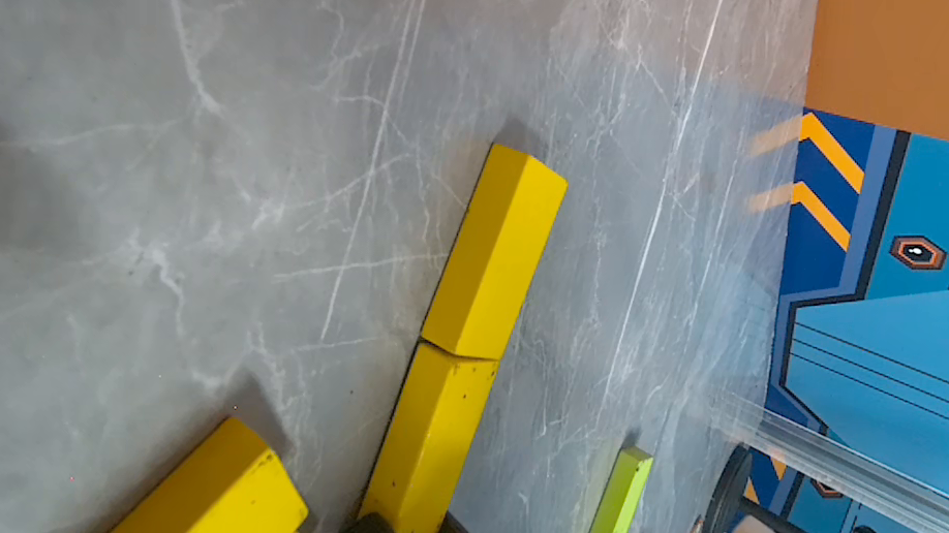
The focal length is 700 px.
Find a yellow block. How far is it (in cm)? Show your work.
Pixel: (519, 193)
Edge pixels: (458, 355), (532, 158)
Apparent size = √((532 - 458)² + (355 - 158)²) = 210 px
Physical size ≈ 6.0 cm
Depth = focal length × physical size / apparent size = 700 × 6.0 / 210 = 20.0 cm
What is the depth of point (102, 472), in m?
0.136
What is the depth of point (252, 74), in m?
0.136
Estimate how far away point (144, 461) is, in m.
0.144
